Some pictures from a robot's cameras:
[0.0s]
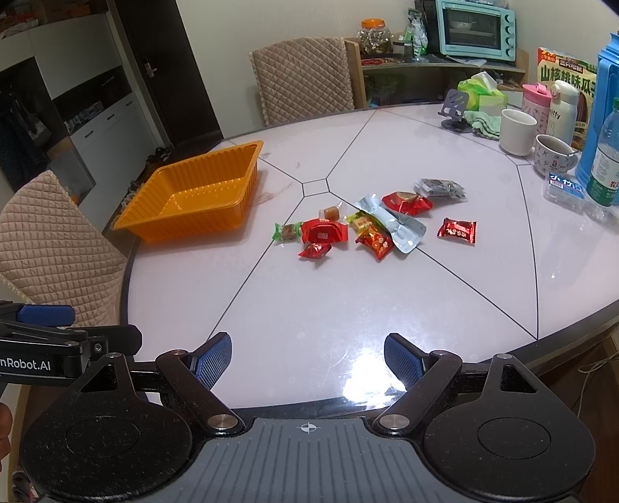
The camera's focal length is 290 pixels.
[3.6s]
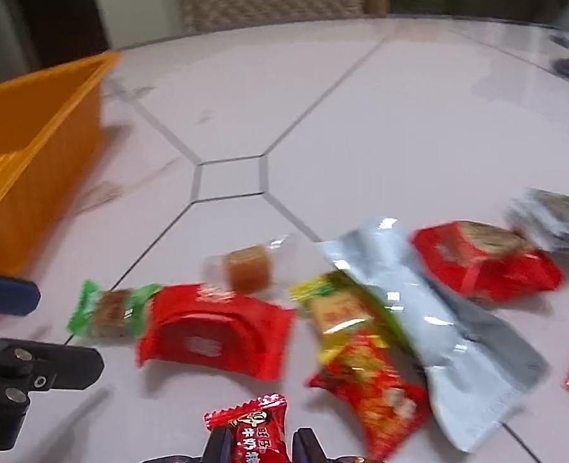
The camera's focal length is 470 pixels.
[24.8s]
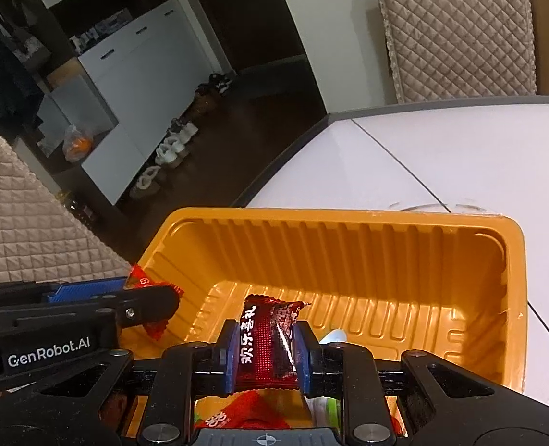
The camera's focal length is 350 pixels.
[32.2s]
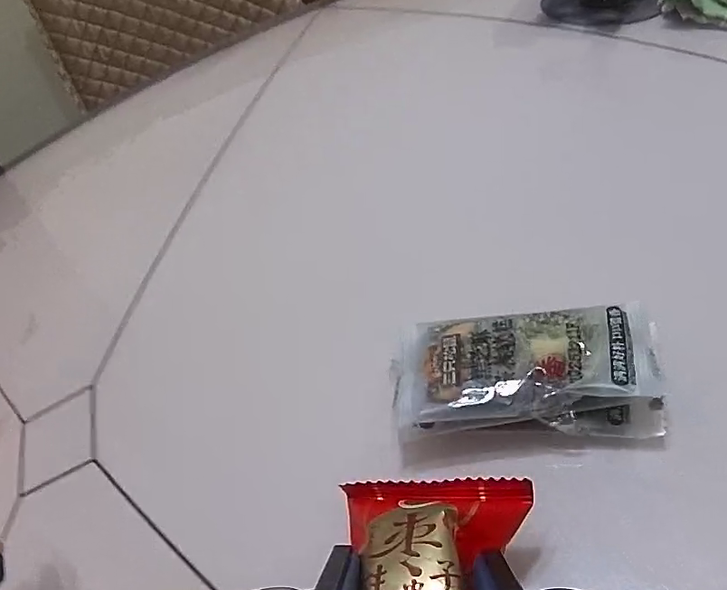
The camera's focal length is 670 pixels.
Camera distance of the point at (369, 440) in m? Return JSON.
{"value_m": 0.23}
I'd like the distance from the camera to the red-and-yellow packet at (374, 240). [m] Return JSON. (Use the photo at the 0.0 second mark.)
{"value_m": 0.38}
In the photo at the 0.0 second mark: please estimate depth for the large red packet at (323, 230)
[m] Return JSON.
{"value_m": 0.41}
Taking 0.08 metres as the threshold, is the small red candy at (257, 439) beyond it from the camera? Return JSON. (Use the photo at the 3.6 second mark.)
{"value": true}
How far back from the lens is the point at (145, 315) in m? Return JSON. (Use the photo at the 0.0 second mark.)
{"value_m": 0.39}
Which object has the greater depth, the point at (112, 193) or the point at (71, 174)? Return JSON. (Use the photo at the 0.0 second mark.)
{"value": "point at (112, 193)"}
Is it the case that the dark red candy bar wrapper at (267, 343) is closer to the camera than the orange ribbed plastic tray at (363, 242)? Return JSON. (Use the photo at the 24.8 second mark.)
{"value": true}
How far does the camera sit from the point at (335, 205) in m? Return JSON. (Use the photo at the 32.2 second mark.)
{"value_m": 0.34}
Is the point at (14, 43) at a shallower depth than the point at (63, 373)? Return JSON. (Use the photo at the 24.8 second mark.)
{"value": false}
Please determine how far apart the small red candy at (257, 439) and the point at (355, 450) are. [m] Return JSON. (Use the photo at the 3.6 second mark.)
{"value_m": 0.06}
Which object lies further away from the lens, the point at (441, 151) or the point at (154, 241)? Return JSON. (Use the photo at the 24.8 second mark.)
{"value": "point at (441, 151)"}
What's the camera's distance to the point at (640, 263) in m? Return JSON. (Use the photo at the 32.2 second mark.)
{"value_m": 0.25}
